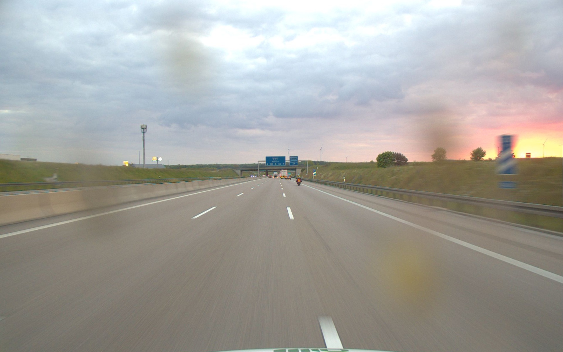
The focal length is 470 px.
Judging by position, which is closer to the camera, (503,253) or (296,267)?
(296,267)

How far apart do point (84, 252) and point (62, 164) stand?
70730 millimetres

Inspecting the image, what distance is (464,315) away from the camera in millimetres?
5274

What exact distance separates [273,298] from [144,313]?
156 cm

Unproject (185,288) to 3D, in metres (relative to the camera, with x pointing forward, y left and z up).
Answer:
(6.46, 1.37, -1.50)

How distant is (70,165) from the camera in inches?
3085

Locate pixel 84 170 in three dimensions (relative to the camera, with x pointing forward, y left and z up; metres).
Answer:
(78.73, 33.58, 0.41)

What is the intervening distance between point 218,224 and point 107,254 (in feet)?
18.6

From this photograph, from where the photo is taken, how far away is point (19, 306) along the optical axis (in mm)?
5474

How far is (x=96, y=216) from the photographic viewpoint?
17.2m

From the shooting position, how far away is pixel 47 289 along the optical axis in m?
6.32

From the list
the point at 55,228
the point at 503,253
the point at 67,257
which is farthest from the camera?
the point at 55,228

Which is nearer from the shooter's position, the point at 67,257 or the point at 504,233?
the point at 67,257

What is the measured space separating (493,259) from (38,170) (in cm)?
6534

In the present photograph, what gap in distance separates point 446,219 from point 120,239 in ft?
38.3

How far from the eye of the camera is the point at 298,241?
11059 millimetres

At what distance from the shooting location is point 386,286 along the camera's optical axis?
22.1ft

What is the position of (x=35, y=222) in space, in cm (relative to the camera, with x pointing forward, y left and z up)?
(1470, 778, -145)

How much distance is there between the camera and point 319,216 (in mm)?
17808

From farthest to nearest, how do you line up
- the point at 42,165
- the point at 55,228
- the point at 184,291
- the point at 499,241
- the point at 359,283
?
the point at 42,165 → the point at 55,228 → the point at 499,241 → the point at 359,283 → the point at 184,291

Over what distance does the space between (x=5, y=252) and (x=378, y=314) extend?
7450mm

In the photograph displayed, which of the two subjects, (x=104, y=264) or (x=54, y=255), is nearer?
(x=104, y=264)

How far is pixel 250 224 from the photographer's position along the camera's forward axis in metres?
14.9
